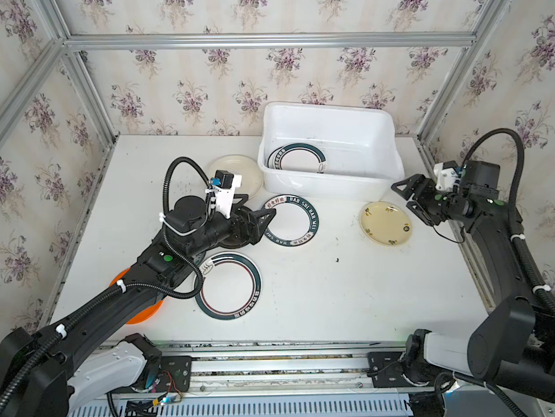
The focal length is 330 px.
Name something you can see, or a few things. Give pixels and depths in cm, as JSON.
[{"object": "aluminium frame", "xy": [470, 40], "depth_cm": 98.8}]
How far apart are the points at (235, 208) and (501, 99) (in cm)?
80.3
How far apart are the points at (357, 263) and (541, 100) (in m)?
0.605
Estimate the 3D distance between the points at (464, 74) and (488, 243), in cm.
73.5
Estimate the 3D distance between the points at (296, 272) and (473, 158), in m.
0.666
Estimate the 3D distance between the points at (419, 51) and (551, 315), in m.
0.858
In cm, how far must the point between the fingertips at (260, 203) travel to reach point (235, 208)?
6.4
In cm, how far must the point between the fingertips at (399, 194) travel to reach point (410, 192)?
8.8
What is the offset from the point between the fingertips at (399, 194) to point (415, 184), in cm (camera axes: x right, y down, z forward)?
-0.4, -3.1, -9.1
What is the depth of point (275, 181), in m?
1.070
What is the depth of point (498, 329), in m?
0.420
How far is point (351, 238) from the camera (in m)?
0.977
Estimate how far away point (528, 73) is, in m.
0.836
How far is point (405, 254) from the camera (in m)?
0.947
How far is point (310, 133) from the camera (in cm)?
120.2
